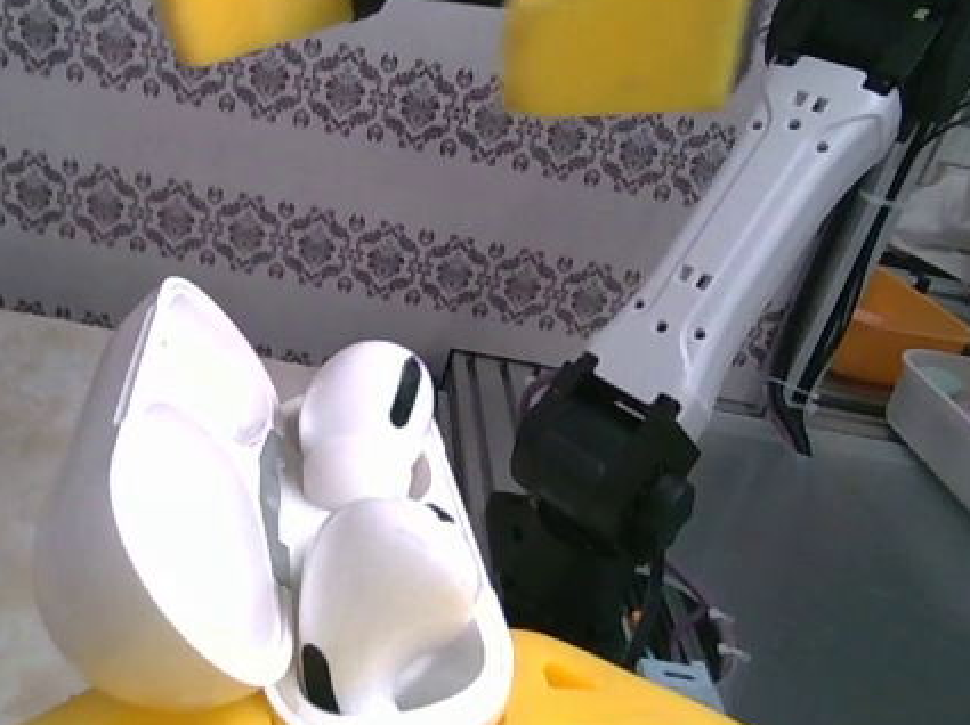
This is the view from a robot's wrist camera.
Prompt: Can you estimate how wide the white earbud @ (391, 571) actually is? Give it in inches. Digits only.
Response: 0.6

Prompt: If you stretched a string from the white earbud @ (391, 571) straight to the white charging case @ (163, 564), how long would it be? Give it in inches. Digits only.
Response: 0.7

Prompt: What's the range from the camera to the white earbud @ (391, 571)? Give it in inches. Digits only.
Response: 2.8

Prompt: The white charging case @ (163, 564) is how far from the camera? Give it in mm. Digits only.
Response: 65

